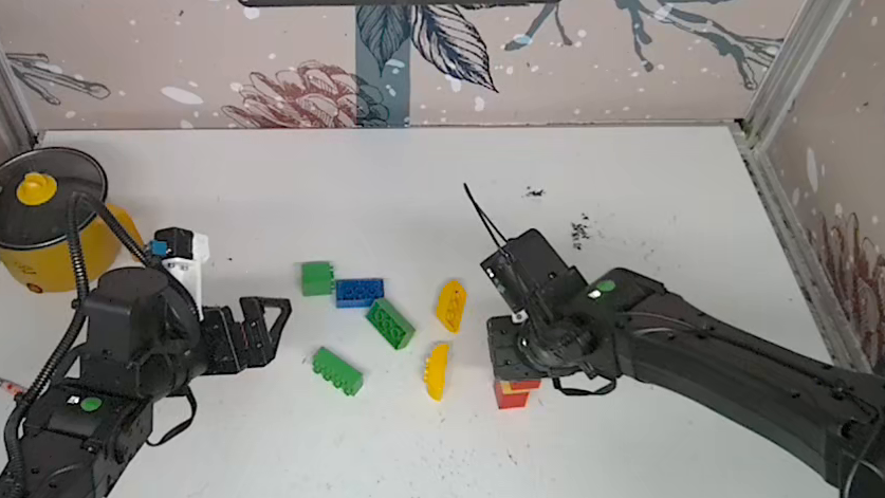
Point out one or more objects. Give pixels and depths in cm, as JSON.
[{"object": "blue lego brick", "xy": [350, 293], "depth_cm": 101.5}, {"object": "green long lego brick", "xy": [391, 326], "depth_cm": 97.9}]
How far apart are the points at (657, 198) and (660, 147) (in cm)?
10.5
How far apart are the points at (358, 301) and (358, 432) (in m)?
0.17
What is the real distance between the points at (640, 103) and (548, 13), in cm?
23.9
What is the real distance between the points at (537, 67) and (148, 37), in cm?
59.8
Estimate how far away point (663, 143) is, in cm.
122.6
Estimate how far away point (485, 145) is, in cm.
125.1
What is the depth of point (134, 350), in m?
0.64
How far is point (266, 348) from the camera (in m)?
0.73
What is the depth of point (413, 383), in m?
0.96
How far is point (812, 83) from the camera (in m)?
1.16
